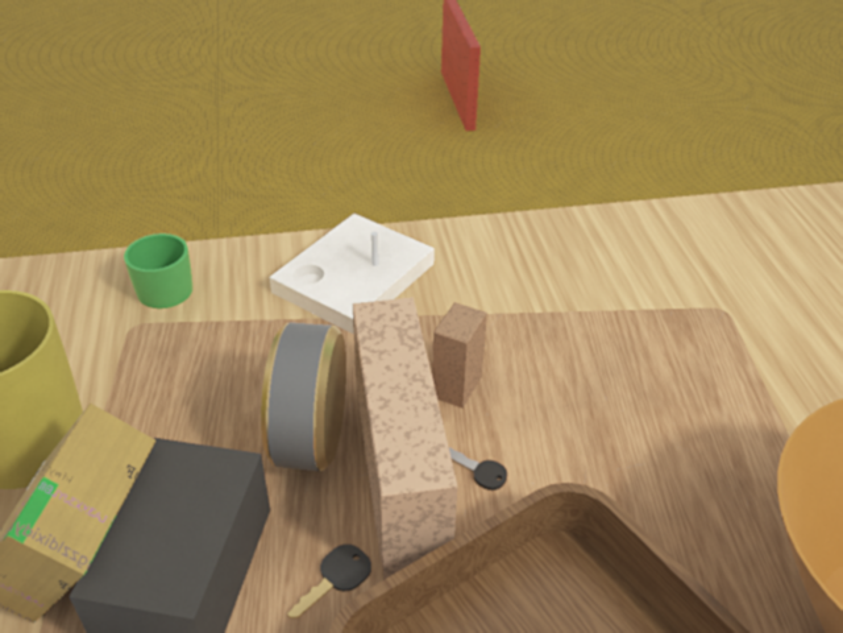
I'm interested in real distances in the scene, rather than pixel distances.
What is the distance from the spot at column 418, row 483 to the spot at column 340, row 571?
8.4 centimetres
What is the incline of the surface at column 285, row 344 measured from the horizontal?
2°
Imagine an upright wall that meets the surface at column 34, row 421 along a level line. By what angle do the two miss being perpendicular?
88°
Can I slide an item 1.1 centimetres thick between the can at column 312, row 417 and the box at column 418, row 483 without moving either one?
nope
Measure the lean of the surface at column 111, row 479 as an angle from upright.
54°
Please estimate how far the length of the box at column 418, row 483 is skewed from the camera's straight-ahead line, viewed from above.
10°
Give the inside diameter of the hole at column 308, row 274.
2.3 centimetres
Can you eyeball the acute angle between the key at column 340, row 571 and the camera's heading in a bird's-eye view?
43°
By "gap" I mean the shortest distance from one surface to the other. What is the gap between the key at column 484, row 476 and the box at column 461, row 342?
3.5 centimetres
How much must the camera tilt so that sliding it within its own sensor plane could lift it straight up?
42°
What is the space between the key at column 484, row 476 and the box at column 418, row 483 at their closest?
0.6 centimetres
